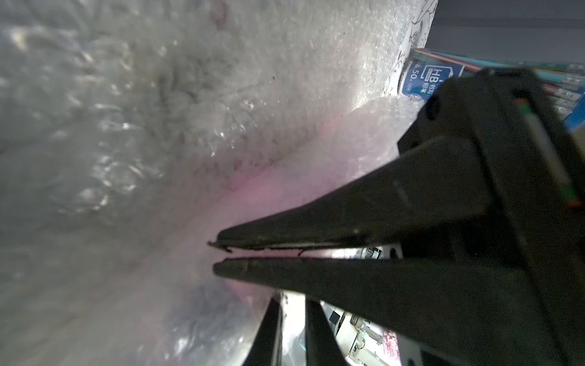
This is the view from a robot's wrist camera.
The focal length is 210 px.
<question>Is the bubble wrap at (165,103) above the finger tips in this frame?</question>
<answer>yes</answer>
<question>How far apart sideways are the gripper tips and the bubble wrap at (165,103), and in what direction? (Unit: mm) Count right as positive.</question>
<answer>-44</answer>
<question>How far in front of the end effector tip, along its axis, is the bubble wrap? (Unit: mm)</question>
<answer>12</answer>
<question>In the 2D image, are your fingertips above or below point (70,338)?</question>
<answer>above</answer>
